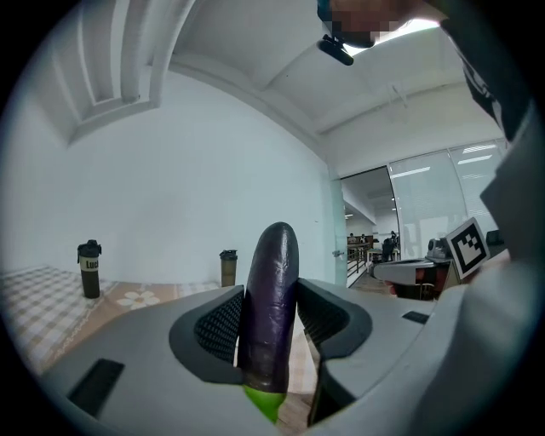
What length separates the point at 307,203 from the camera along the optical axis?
1.53 m

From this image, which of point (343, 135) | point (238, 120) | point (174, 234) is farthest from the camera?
point (343, 135)

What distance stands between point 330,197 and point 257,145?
1.49 m

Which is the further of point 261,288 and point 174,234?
point 174,234

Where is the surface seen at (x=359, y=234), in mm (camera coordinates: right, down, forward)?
(2599, 497, 3362)

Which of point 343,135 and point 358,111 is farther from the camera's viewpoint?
point 343,135

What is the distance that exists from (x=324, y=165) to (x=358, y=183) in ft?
3.15

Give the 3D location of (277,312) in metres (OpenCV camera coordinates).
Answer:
(0.004, 0.074, 0.088)

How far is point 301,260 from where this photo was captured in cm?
132.6

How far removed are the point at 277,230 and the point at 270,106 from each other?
229.1 cm

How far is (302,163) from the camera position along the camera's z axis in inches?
62.72

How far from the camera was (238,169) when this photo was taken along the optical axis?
37.47 inches

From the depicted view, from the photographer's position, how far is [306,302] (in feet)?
0.30

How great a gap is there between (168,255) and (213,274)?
11.68 inches

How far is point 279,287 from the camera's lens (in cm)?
9.6

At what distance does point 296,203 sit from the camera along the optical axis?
138.3 centimetres

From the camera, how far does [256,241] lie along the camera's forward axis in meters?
0.99

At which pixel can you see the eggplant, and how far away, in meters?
[271, 293], 0.094 meters
